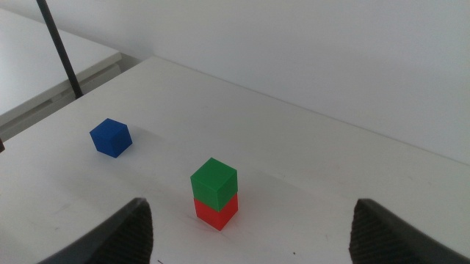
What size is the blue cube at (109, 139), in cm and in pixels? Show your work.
Physical span ≈ 7.9 cm
Endpoints: (97, 149), (127, 126)
Span in pixels = sqrt((127 - 97)^2 + (149 - 126)^2) = 38 px
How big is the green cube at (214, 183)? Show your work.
Physical span ≈ 6.7 cm
Endpoints: (203, 203), (225, 165)
Span in pixels = sqrt((225 - 203)^2 + (203 - 165)^2) = 44 px
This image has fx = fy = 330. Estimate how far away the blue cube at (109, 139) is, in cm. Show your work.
Distance from the camera = focal length * physical span / span in pixels = 330 * 7.9 / 38 = 68.6 cm
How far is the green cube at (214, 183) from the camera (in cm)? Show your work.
Distance from the camera = focal length * physical span / span in pixels = 330 * 6.7 / 44 = 50.2 cm
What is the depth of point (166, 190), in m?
0.593
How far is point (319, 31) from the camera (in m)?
0.644
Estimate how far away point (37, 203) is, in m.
0.591
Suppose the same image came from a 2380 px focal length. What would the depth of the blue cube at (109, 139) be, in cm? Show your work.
Distance from the camera = focal length * physical span / span in pixels = 2380 * 7.9 / 38 = 494.8 cm
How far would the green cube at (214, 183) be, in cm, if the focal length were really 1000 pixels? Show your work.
Distance from the camera = focal length * physical span / span in pixels = 1000 * 6.7 / 44 = 152.3 cm
